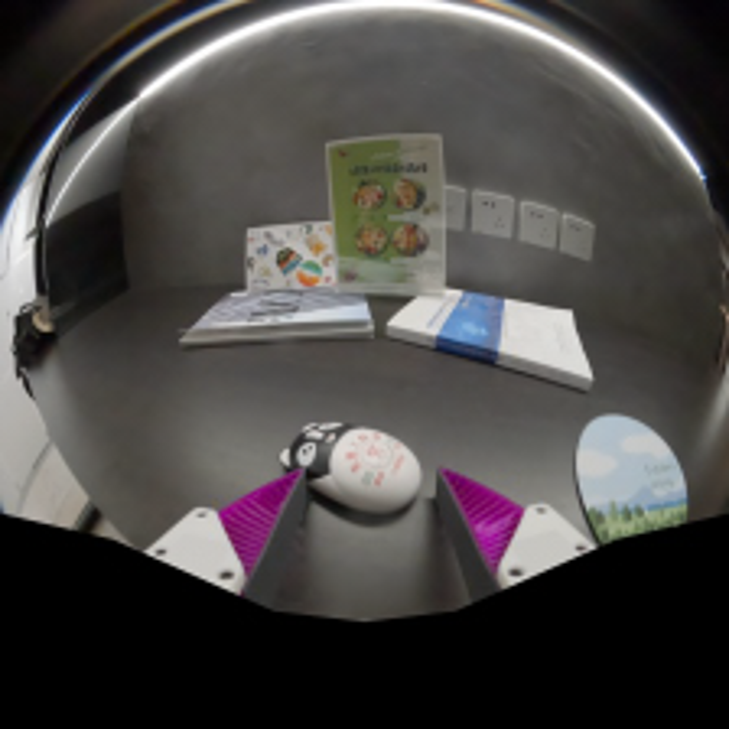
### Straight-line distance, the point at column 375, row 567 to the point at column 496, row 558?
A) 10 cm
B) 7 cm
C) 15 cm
A)

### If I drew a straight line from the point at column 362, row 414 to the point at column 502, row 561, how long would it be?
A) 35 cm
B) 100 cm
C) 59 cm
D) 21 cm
D)

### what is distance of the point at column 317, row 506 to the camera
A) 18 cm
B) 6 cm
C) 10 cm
A)

